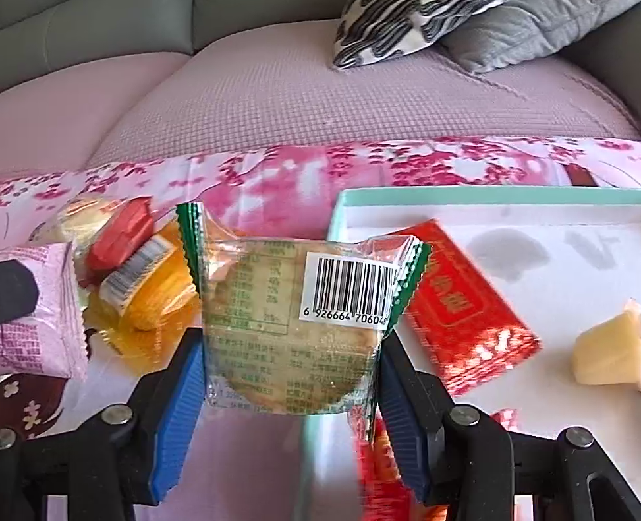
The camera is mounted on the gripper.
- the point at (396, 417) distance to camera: 9.5 centimeters
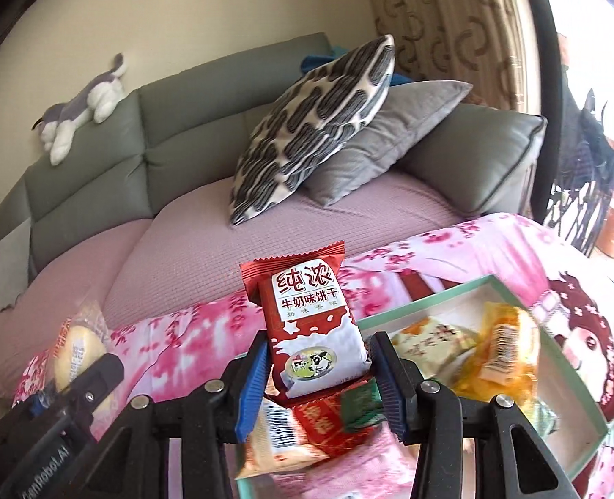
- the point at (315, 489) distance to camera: 10.8 centimeters
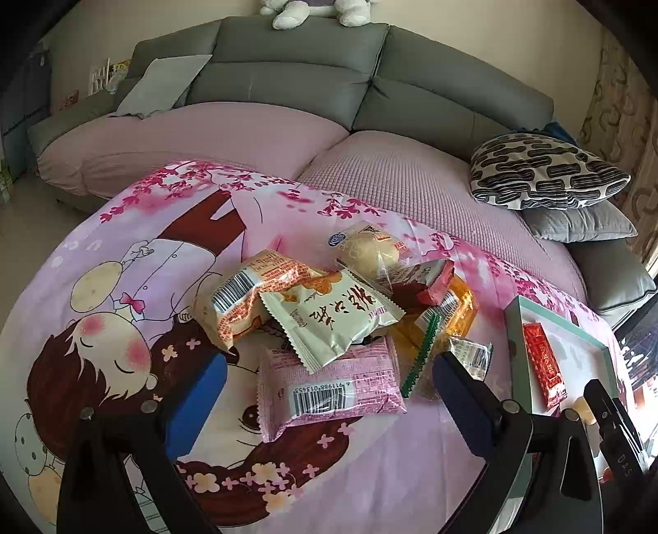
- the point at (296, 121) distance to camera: 63.1 centimeters
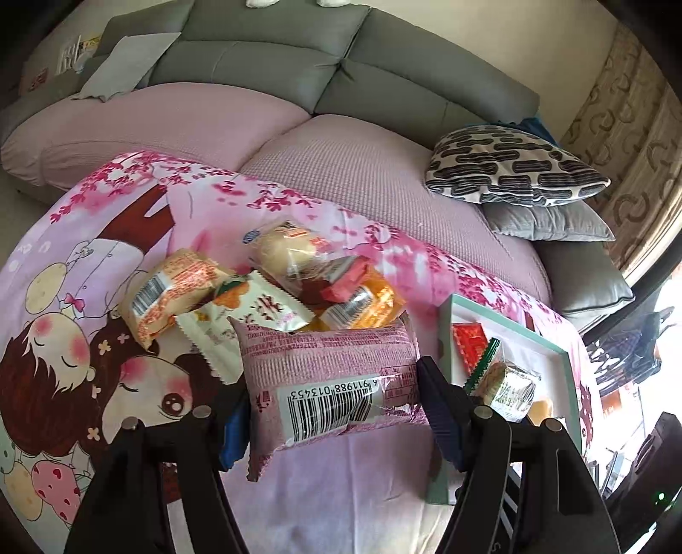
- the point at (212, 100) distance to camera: 51.5 centimeters
